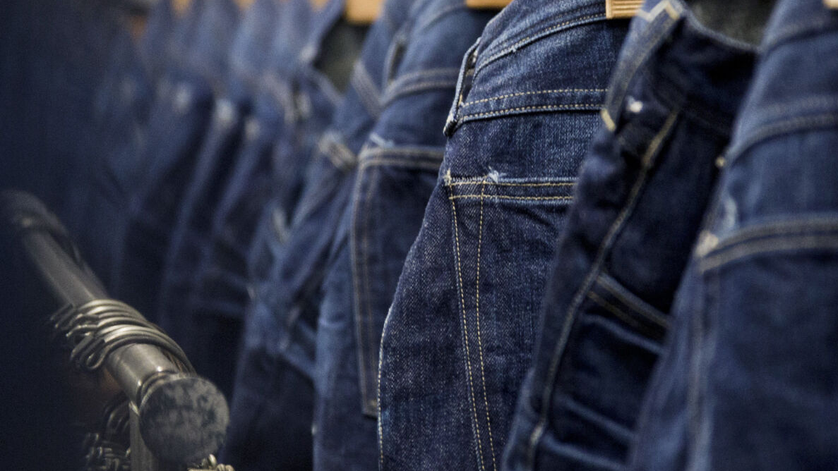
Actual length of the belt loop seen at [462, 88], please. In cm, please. It comes to about 4.9 centimetres.
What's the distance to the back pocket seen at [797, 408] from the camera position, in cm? Estimated at 67.4 centimetres.
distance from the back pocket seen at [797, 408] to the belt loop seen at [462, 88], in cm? Best guess: 31.7 centimetres.
